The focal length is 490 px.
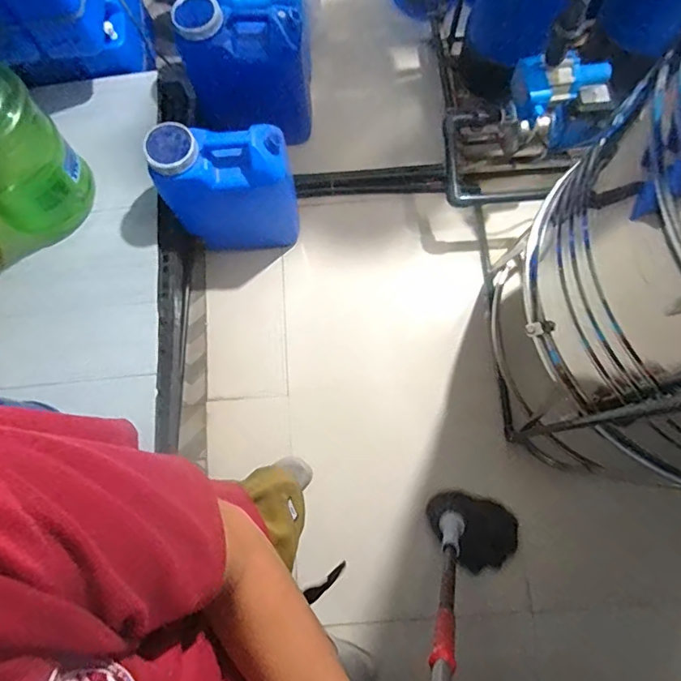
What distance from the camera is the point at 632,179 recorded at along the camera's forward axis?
31.11 inches

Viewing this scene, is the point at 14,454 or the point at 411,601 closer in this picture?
the point at 14,454

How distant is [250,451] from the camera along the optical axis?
142.8cm

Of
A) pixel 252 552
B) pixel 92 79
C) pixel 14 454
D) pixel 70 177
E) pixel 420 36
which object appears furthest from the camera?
pixel 420 36

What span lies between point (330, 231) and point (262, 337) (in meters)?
0.404

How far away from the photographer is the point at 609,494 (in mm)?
1497

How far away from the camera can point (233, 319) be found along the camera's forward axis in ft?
4.955

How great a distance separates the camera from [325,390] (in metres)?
1.495

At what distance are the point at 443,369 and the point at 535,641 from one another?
85.4 cm

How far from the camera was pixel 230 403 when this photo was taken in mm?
1443

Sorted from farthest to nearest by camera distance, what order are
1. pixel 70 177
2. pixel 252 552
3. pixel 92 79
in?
pixel 92 79 > pixel 70 177 > pixel 252 552

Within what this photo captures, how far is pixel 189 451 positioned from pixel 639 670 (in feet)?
4.597

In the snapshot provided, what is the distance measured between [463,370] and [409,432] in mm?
246

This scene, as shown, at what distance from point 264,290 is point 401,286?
1.431 feet

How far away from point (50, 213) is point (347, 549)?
120.4 cm

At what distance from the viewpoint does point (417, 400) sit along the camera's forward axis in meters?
1.477

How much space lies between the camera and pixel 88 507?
0.692 ft

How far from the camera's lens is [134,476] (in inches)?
9.98

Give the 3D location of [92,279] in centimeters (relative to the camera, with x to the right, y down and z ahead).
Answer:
(-67.7, -16.7, 132.4)

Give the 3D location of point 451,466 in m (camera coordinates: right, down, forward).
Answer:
(0.319, 0.361, 1.392)

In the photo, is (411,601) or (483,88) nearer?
(411,601)

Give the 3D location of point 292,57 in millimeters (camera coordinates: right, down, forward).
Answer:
(-132, -775, 1333)

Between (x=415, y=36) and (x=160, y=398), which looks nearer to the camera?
(x=160, y=398)
